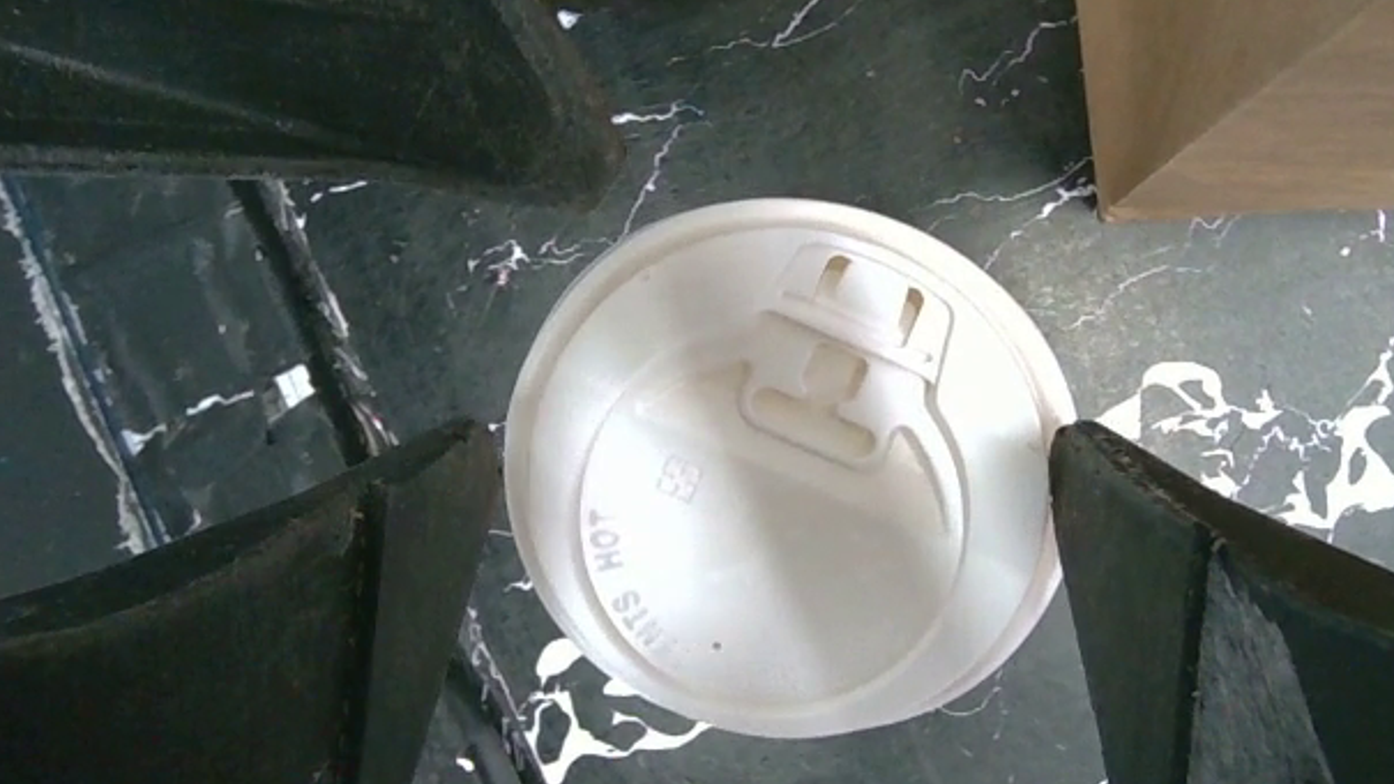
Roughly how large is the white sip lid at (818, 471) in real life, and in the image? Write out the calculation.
True size: about 8.2 cm
Edge pixels: (508, 444), (1048, 491)
Size in pixels = sqrt((1048 - 508)^2 + (491 - 444)^2) = 542 px
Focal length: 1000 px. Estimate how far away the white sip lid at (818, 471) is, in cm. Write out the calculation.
Distance from the camera = focal length * true size / size in pixels = 1000 * 8.2 / 542 = 15.1 cm
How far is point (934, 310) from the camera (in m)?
0.147
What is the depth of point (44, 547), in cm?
29.4
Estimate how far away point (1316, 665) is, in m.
0.073
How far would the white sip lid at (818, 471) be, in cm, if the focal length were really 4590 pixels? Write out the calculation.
Distance from the camera = focal length * true size / size in pixels = 4590 * 8.2 / 542 = 69.4 cm
